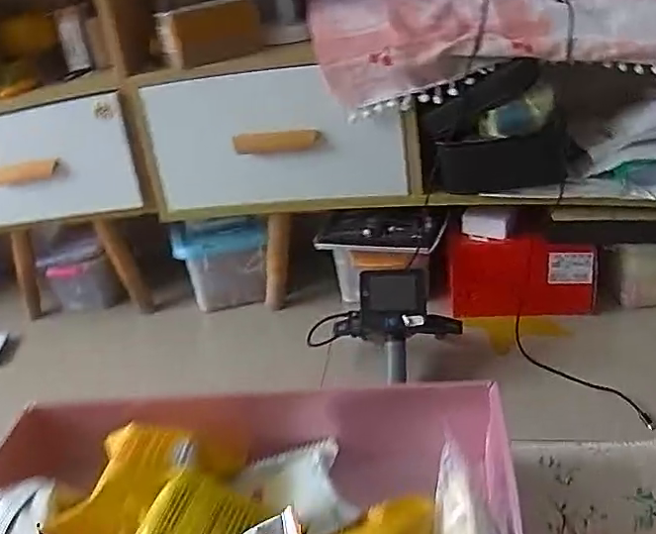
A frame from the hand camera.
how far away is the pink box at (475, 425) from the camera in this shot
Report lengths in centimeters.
35.4
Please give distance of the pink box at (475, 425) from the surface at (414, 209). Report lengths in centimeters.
77.6
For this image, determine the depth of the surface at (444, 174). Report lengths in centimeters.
103.3
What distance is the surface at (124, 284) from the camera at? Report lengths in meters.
1.271
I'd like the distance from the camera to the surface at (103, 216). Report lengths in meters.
1.135
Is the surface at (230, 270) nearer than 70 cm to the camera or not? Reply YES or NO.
NO
